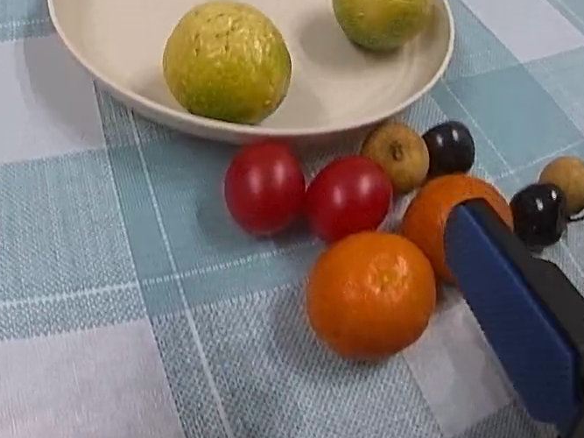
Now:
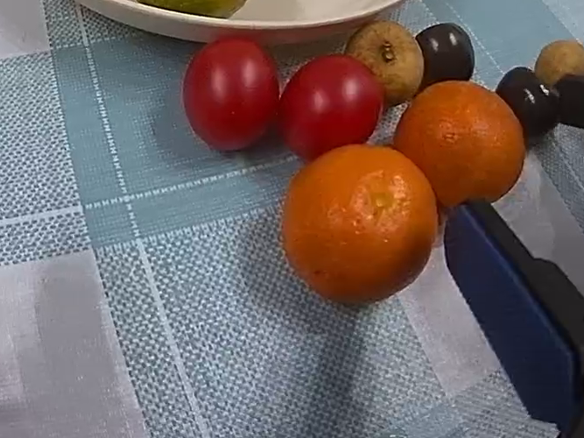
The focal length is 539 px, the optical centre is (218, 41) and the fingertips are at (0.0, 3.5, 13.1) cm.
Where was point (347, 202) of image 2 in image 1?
[360, 278]
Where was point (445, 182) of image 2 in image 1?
[443, 262]
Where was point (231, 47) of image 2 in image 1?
[265, 151]
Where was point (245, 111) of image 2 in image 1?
[277, 204]
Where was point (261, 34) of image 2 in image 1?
[290, 139]
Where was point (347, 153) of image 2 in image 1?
[361, 238]
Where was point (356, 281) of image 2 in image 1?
[368, 342]
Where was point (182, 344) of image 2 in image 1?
[223, 394]
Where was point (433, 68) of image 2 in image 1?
[437, 163]
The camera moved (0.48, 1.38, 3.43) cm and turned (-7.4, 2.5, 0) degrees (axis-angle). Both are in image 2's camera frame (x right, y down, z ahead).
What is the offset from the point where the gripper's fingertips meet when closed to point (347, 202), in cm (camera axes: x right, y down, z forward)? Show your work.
Match in image 1: (360, 278)
Lens distortion: too large to triangulate
Estimated depth ≈ 13.3 cm
Right of the camera ≈ 3.4 cm
Down from the camera ≈ 4.2 cm
From the fingertips = (right, down, depth) − fingertips = (3.4, 4.2, 13.3) − (0.0, 3.5, 13.1) = (3.4, 0.7, 0.2) cm
Would closing now pinch that exact spot? maybe
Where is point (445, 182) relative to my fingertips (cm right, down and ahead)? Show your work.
Match in image 1: (443, 262)
Lens distortion: too large to triangulate
Estimated depth ≈ 15.1 cm
Right of the camera ≈ 7.0 cm
Down from the camera ≈ 4.3 cm
From the fingertips = (right, down, depth) − fingertips = (7.0, 4.3, 15.1) − (0.0, 3.5, 13.1) = (7.0, 0.8, 2.0) cm
Would closing now pinch that exact spot? no
